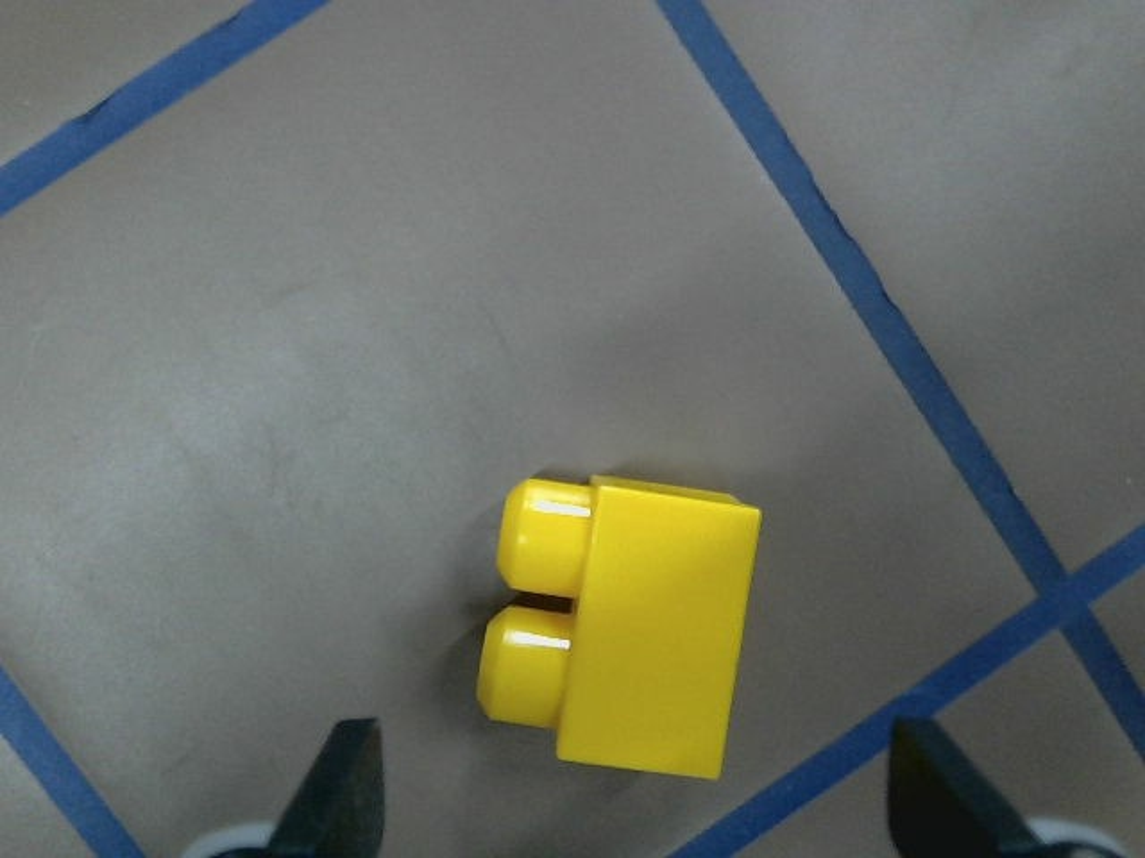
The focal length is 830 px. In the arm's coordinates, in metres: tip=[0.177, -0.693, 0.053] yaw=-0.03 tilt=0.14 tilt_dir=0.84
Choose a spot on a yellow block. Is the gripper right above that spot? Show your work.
Yellow block: pixel (630, 674)
Going straight down, the gripper lands at: (624, 689)
Error right in the image ~ 0.001 m
Error up in the image ~ 0.003 m
Image right, in the arm's axes = (cos(yaw), sin(yaw)) = (cos(-0.03), sin(-0.03)) = (1.000, -0.030)
Image up, in the arm's axes = (-sin(yaw), cos(yaw)) = (0.030, 1.000)
Move = error right * image right + error up * image up = 0.001 * (1.000, -0.030) + 0.003 * (0.030, 1.000) = (0.001, 0.003) m
Goal = tip + move = (0.177, -0.693) + (0.001, 0.003) = (0.178, -0.690) m
Length of the move = sqrt(0.001**2 + 0.003**2) = 0.003 m
Lined up (within 0.02 m)? 0.003 < 0.02, so yes
